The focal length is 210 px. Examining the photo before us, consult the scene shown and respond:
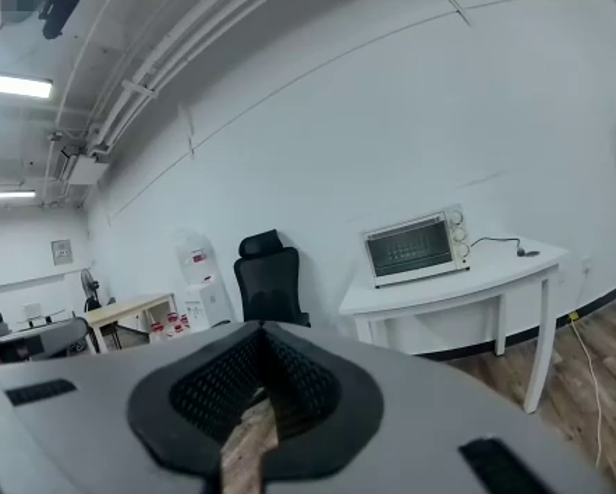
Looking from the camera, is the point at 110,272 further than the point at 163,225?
Yes

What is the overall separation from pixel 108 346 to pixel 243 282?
9.648 ft

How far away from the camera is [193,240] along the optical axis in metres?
1.630

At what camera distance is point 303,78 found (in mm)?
1200

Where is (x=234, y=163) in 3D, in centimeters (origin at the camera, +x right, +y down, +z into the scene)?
(-57.3, -66.3, 151.2)

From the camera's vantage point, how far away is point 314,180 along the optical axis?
1.329 metres

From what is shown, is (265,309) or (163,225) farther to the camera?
(163,225)

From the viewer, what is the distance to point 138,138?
1.962m

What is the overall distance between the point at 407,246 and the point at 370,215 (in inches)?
18.84

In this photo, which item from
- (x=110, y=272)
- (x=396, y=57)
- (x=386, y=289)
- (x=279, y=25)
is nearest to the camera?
(x=386, y=289)

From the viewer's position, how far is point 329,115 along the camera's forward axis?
3.952 ft

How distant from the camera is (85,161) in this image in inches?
66.45

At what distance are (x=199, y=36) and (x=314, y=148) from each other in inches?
49.36

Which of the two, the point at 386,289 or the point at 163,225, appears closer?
the point at 386,289

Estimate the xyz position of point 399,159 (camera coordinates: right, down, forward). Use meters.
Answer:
(0.544, -0.486, 1.136)

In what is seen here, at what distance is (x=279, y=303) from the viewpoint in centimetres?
138.2

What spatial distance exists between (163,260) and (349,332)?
2092mm

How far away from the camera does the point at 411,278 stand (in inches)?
32.82

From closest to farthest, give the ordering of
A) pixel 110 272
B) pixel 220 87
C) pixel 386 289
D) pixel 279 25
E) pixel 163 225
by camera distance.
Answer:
pixel 386 289
pixel 279 25
pixel 220 87
pixel 163 225
pixel 110 272

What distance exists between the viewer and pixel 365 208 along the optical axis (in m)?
1.260

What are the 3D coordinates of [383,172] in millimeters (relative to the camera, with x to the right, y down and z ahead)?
(457, -424, 1180)

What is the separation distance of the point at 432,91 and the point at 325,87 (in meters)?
0.671

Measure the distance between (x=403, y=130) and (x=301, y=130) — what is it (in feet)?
2.116
